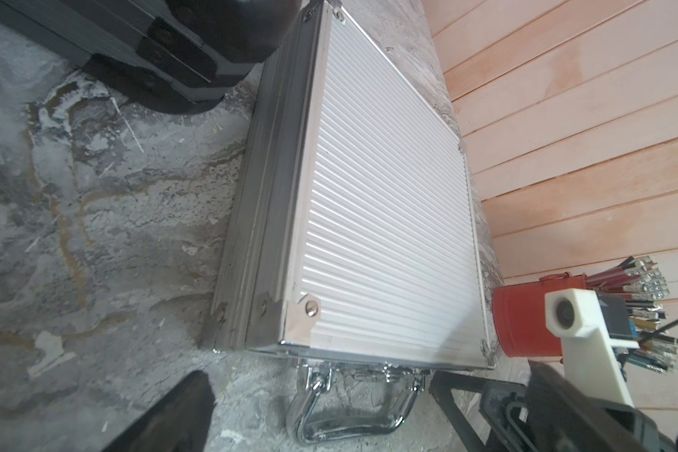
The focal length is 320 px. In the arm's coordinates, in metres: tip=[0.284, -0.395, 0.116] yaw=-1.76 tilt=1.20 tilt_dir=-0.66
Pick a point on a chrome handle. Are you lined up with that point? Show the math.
Chrome handle: at (309, 431)
Where the gripper would land, going straight down: (207, 386)
Gap right in the picture ~ 0.064 m
Gap up in the picture ~ -0.019 m
Picture right, in the arm's axes = (cos(yaw), sin(yaw)) = (cos(-1.76), sin(-1.76)) = (-0.188, -0.982)
Picture up, in the arm's axes = (-sin(yaw), cos(yaw)) = (0.982, -0.188)
Move = gap right * picture right + gap up * picture up = 0.064 * (-0.188, -0.982) + (-0.019) * (0.982, -0.188) = (-0.031, -0.059) m
Goal = tip + move = (0.284, -0.395) + (-0.031, -0.059) = (0.253, -0.454) m
Distance to move = sqrt((-0.031)**2 + (-0.059)**2) = 0.067 m
Lined up (within 0.02 m)? 0.067 >= 0.02, so no
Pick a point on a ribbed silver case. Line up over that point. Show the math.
Ribbed silver case: at (351, 274)
Where the gripper would land, going straight down: (207, 386)
Gap right in the picture ~ 0.030 m
Gap up in the picture ~ 0.044 m
Picture right, in the arm's axes = (cos(yaw), sin(yaw)) = (cos(-1.76), sin(-1.76)) = (-0.188, -0.982)
Picture up, in the arm's axes = (-sin(yaw), cos(yaw)) = (0.982, -0.188)
Move = gap right * picture right + gap up * picture up = 0.030 * (-0.188, -0.982) + 0.044 * (0.982, -0.188) = (0.038, -0.038) m
Goal = tip + move = (0.284, -0.395) + (0.038, -0.038) = (0.322, -0.433) m
Distance to move = sqrt(0.038**2 + (-0.038)**2) = 0.054 m
Lined up to begin with (within 0.02 m)? 0.054 >= 0.02, so no
